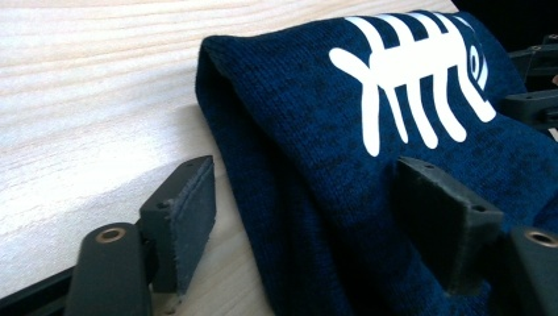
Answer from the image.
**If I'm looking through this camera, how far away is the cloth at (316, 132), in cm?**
I'd estimate 8.6 centimetres.

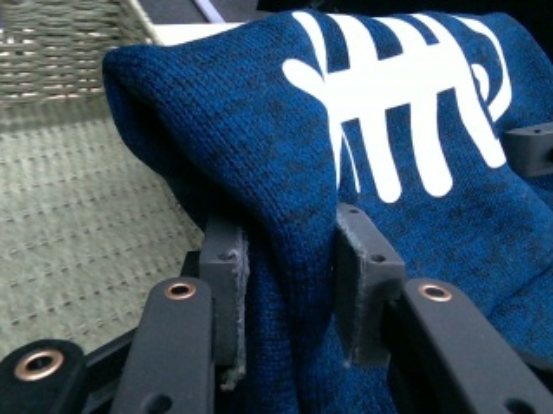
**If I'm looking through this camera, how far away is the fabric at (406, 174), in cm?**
I'd estimate 14.6 centimetres.

